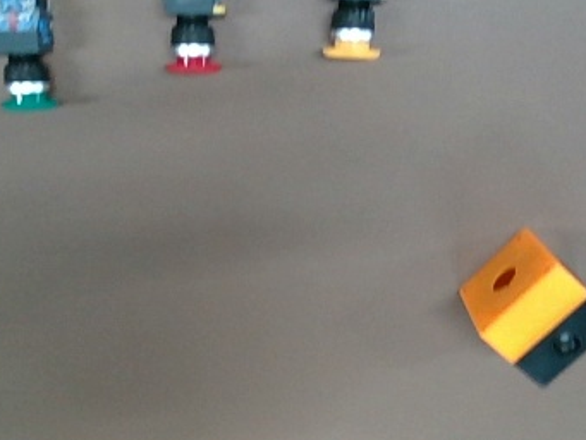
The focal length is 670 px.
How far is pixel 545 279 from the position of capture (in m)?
0.44

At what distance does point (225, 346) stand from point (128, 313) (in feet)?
0.27

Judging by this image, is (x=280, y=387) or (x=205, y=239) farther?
(x=280, y=387)

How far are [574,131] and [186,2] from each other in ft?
0.94

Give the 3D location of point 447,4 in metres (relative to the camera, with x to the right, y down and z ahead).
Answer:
(0.106, -0.148, 0.452)

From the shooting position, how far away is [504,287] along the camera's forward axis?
46.9cm

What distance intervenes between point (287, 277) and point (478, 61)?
0.21 m

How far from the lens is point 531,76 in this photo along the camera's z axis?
466mm

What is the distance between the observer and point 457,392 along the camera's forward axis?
0.55 metres

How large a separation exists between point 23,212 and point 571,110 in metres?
0.41

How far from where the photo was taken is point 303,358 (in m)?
0.55

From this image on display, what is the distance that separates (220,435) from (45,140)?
11.21 inches

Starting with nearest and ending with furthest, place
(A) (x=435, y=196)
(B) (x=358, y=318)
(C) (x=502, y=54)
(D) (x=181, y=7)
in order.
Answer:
1. (D) (x=181, y=7)
2. (C) (x=502, y=54)
3. (A) (x=435, y=196)
4. (B) (x=358, y=318)

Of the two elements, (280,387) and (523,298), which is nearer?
(523,298)

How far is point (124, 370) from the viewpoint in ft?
1.82

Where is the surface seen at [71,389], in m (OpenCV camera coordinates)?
(-0.186, 0.143, 0.563)

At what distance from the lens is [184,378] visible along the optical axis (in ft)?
1.83

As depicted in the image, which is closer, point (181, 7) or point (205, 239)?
point (181, 7)

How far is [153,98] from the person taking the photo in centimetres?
48.0

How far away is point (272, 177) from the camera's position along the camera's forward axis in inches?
19.55

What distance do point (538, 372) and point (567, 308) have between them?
0.05m

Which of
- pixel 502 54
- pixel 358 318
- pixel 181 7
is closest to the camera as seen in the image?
pixel 181 7

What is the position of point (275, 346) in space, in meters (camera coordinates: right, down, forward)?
(-0.014, 0.103, 0.544)
